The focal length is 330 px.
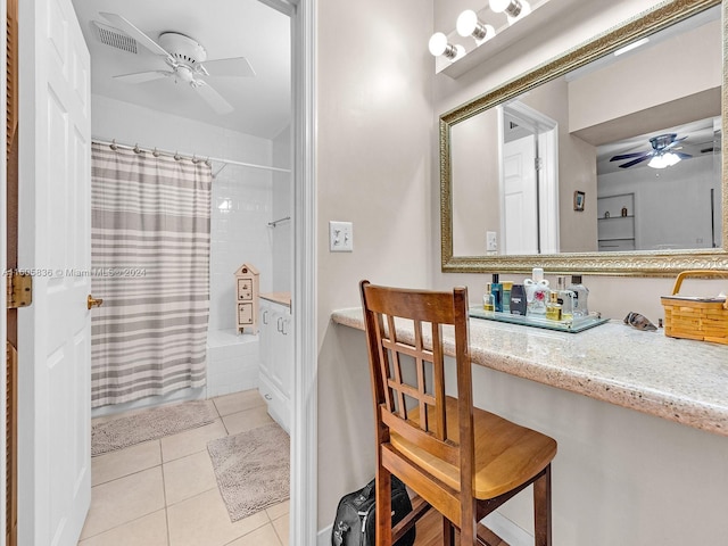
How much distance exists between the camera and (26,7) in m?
0.80

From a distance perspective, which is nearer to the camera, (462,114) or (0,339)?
(0,339)

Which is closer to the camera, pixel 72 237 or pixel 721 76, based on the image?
pixel 721 76

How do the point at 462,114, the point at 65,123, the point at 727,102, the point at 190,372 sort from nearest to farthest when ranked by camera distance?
the point at 727,102 < the point at 65,123 < the point at 462,114 < the point at 190,372

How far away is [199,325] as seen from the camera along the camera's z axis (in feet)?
8.95

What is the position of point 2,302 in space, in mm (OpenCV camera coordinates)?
(-792, 64, 726)

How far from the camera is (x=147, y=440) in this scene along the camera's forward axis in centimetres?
205

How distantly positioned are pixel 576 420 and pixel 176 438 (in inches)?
86.6

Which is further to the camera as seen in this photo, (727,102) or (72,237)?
(72,237)

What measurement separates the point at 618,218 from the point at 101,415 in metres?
3.24

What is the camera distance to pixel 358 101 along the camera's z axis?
1355 mm

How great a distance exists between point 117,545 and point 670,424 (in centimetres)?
195

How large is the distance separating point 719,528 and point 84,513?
214cm

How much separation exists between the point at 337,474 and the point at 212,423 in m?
1.37

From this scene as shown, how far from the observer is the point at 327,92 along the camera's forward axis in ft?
4.16

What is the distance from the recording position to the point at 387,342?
83 centimetres

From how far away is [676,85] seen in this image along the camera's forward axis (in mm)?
946

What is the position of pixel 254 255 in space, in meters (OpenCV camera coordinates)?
(-1.16, -0.19, 3.50)

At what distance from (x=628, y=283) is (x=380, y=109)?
1124 mm

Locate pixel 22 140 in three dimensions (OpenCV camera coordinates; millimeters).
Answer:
(-816, -316, 789)

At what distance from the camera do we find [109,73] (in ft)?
7.63

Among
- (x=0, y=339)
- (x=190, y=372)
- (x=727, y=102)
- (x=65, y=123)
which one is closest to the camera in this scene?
(x=0, y=339)

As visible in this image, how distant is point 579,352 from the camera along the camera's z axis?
73 cm
